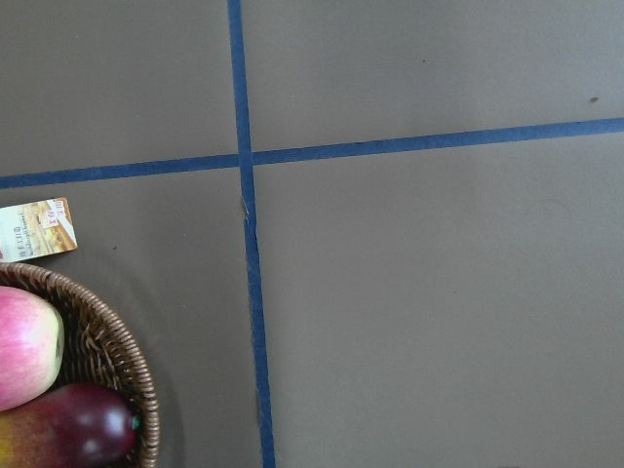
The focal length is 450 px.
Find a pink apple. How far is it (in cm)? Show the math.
Location: (31, 324)
Endpoints: (31, 293), (31, 399)
Apparent span = 399 - 293 = 106 px
Physical span ≈ 6.8 cm
Distance from the camera = focal length · physical span / apparent span = 450 · 6.8 / 106 = 28.9 cm
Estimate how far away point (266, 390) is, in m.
0.35
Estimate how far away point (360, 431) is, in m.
0.34
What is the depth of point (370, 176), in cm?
34.0
